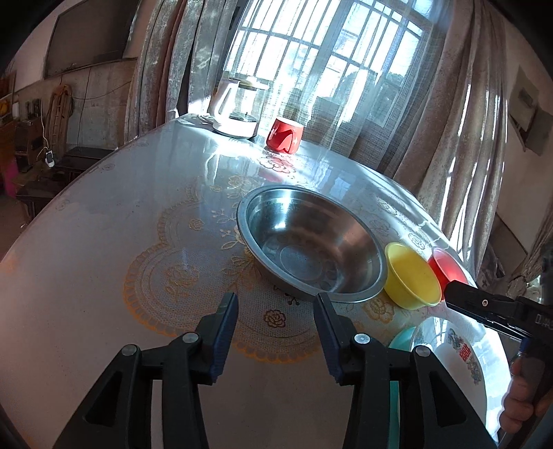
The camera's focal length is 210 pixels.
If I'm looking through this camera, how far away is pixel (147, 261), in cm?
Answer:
Looking through the camera, pixel (147, 261) is about 18.6 cm away.
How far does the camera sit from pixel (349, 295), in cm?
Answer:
The distance from the camera to pixel (349, 295) is 16.6 cm.
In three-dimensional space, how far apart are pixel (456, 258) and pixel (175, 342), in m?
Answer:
Straight-line distance, pixel (456, 258) to pixel (175, 342): 0.727 m.
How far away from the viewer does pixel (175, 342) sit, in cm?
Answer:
Pixel (175, 342) sits 7.2 cm from the camera.
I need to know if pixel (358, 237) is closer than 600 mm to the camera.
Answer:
yes
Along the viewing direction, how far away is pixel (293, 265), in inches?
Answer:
Along the camera's viewing axis, pixel (293, 265) is 9.7 in out.
